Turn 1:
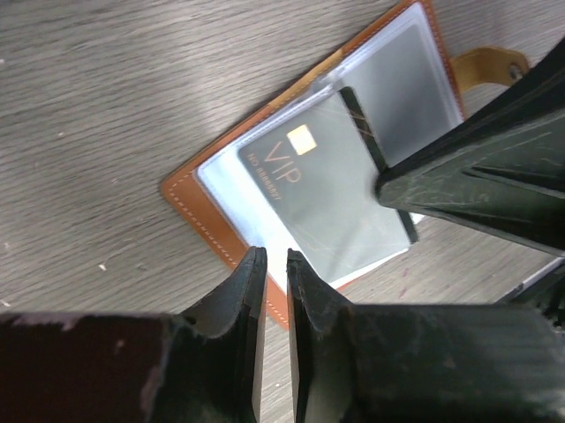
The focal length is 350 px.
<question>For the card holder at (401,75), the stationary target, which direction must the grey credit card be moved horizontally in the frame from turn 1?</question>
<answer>right</answer>
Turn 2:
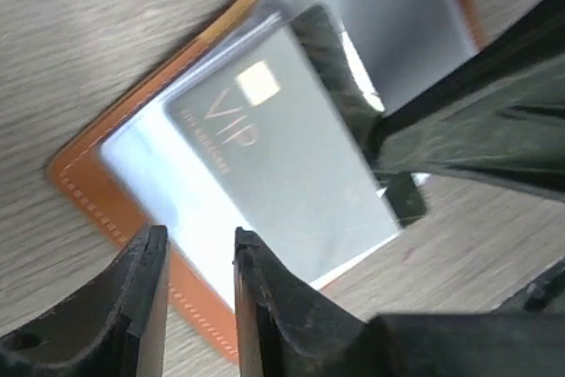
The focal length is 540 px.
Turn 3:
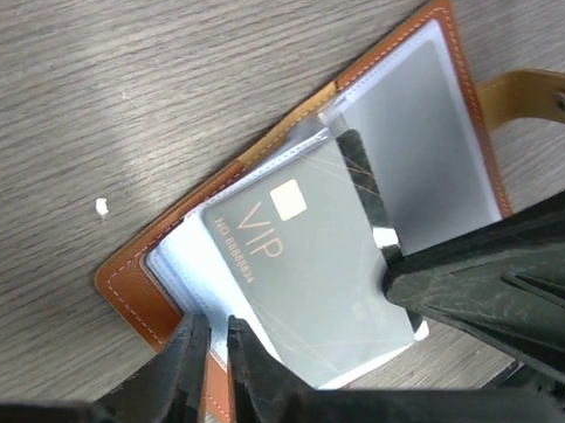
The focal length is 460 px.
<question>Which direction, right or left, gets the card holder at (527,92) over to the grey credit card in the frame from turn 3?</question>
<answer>left</answer>
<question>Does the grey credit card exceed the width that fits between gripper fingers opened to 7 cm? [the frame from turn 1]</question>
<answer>No</answer>
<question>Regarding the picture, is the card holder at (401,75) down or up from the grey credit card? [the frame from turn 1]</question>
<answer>up</answer>
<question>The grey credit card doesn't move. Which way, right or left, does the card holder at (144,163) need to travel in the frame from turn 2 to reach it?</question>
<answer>right</answer>
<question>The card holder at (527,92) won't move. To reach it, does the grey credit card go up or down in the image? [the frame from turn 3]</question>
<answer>up</answer>
